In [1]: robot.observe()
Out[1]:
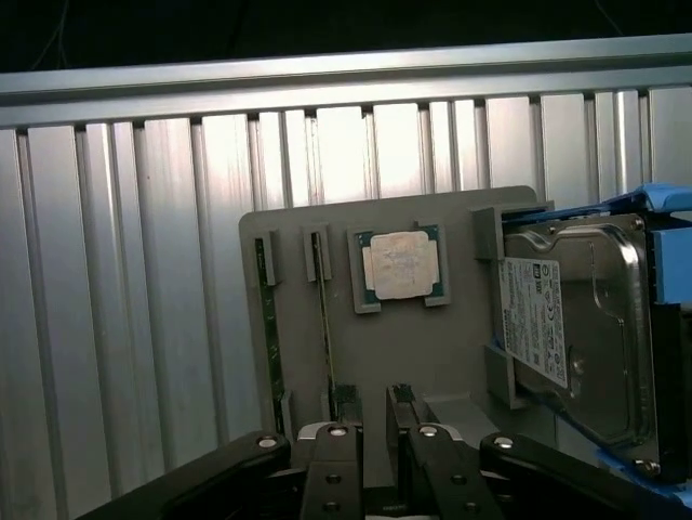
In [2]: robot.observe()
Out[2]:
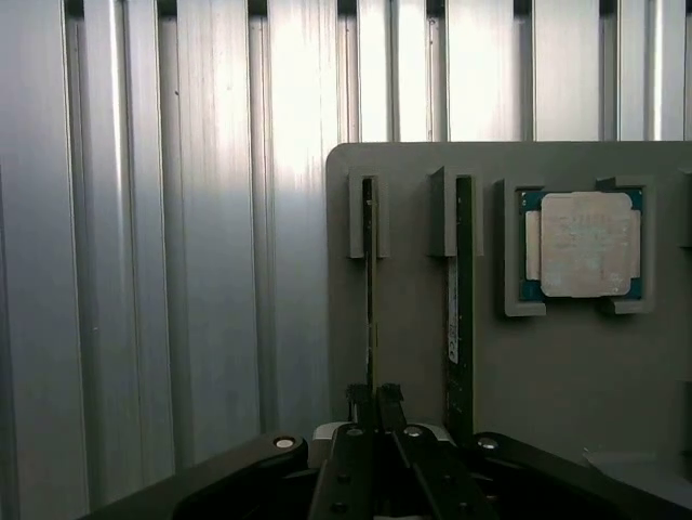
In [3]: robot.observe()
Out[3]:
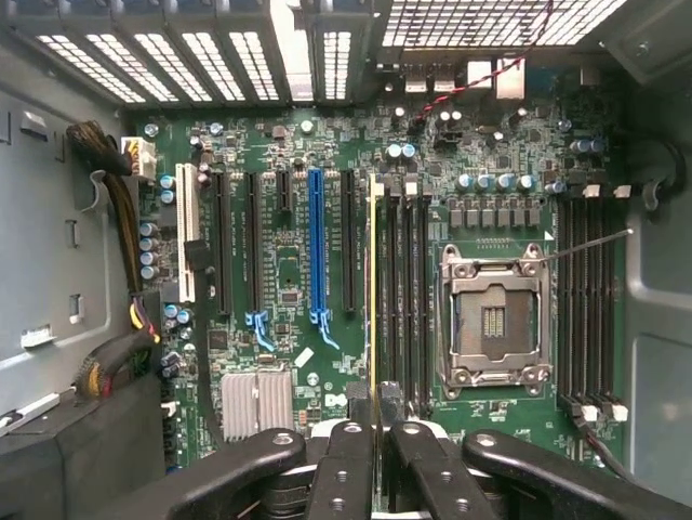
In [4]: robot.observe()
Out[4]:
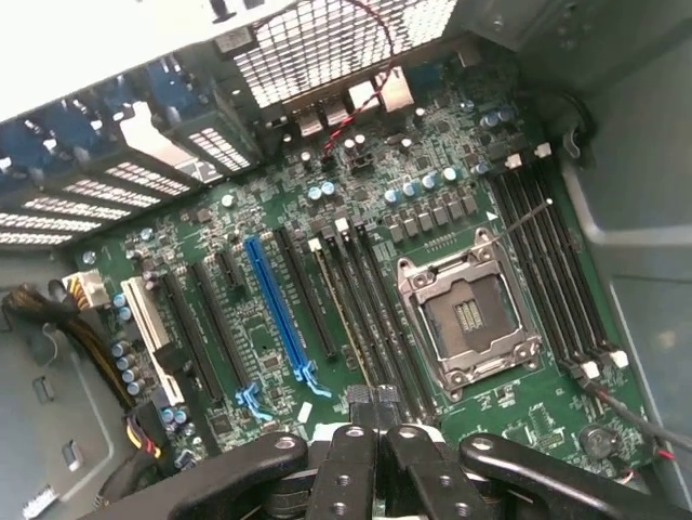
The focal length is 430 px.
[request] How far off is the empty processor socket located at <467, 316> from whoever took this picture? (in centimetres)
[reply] around 28.7 cm
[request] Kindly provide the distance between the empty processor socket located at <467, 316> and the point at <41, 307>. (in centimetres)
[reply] around 25.1 cm
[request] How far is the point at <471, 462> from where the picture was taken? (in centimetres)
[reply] around 9.7 cm
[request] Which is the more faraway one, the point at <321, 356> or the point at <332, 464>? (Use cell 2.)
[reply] the point at <321, 356>
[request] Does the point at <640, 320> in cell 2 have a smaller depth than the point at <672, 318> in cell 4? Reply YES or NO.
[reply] YES
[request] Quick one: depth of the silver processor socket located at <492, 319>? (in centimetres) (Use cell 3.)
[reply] around 28.5 cm
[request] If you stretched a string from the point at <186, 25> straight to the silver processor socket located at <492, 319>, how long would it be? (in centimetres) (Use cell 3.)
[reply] around 24.1 cm
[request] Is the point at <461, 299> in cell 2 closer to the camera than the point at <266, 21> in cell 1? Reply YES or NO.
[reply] YES
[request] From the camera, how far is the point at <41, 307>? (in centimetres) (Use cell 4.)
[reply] around 22.2 cm
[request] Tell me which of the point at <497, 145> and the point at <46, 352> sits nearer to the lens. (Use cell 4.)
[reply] the point at <46, 352>
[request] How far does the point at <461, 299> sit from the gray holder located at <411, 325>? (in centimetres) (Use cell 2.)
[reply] around 2.8 cm
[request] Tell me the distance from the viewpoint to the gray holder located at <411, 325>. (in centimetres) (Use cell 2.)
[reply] around 18.5 cm
